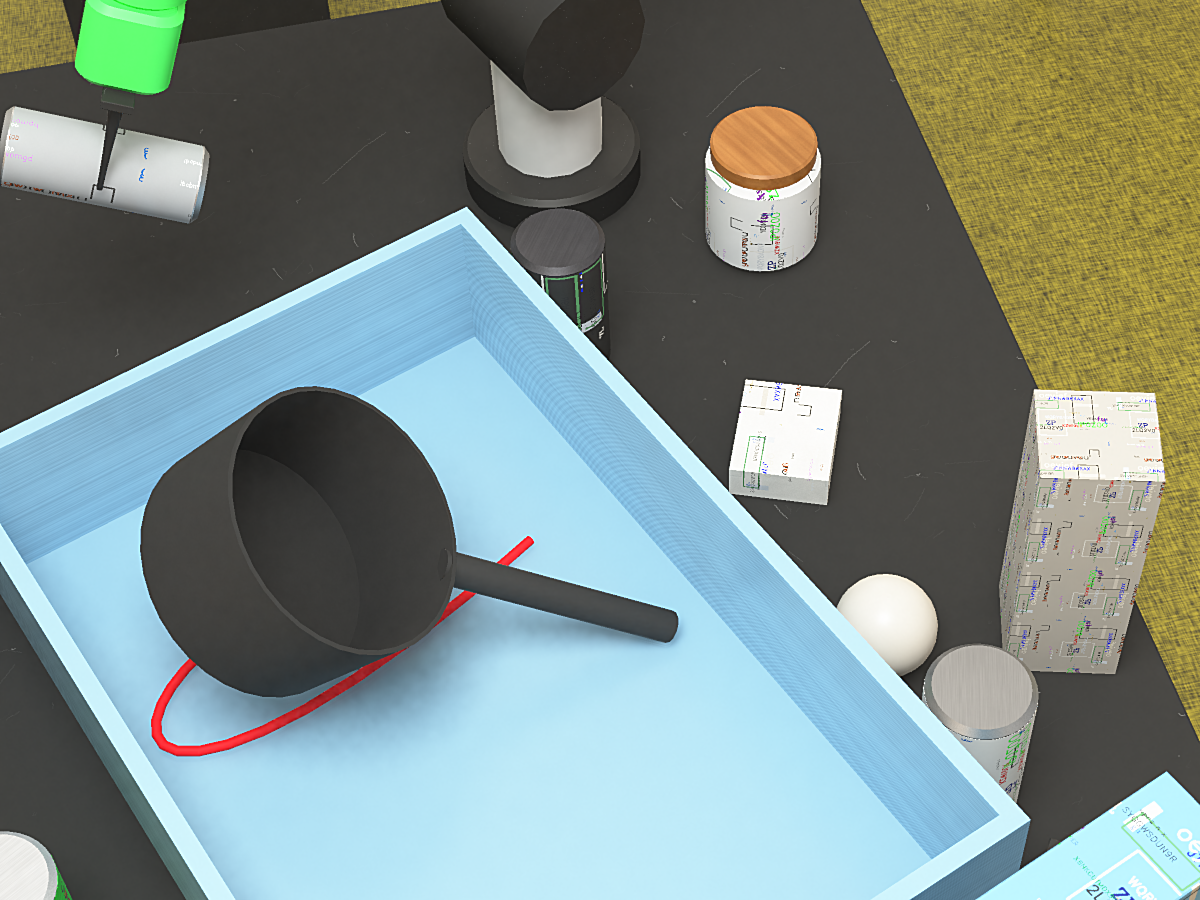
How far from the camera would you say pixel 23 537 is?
146.9cm

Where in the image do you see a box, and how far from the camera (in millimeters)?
(785,442), 1498 millimeters

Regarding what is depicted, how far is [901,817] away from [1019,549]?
0.181 metres

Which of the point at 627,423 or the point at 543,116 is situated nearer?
the point at 627,423

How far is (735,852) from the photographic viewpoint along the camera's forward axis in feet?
4.350

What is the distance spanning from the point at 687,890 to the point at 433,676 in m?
0.227

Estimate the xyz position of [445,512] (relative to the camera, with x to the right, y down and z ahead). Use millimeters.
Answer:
(-96, 39, 1348)

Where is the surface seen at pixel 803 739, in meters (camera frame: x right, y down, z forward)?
(0.129, 0.184, 1.375)

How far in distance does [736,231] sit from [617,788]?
46.1 cm

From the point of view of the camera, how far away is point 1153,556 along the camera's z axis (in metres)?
2.348

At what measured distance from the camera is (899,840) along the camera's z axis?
4.353ft

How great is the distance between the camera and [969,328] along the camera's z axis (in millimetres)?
1597

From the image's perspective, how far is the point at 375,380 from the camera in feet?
5.165

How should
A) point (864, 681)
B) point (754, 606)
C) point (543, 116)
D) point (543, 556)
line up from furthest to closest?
point (543, 116) > point (543, 556) > point (754, 606) > point (864, 681)

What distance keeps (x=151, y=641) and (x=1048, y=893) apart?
0.691 m

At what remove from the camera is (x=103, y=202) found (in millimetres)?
1437

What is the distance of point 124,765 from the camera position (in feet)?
4.117

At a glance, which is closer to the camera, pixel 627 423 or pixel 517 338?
pixel 627 423
